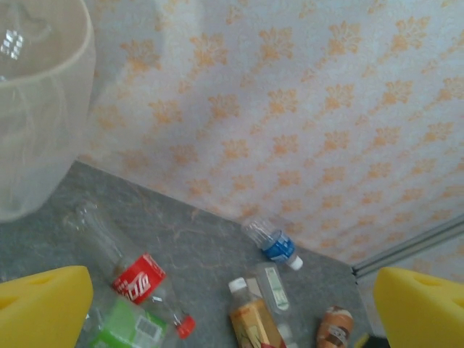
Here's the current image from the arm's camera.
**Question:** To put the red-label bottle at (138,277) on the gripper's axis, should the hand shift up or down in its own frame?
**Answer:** Shift down.

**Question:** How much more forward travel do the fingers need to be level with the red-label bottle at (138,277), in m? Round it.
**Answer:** Close to 0.21m.

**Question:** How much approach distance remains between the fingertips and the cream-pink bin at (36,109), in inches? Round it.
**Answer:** Looks like 4in.

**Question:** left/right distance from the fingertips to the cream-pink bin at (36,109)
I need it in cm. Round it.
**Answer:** Probably 11cm left.

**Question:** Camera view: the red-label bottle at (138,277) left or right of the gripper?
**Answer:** That's left.

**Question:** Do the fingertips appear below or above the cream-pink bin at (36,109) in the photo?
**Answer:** In the photo, the fingertips are below the cream-pink bin at (36,109).

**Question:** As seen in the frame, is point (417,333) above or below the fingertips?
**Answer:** In the frame, point (417,333) is below the fingertips.

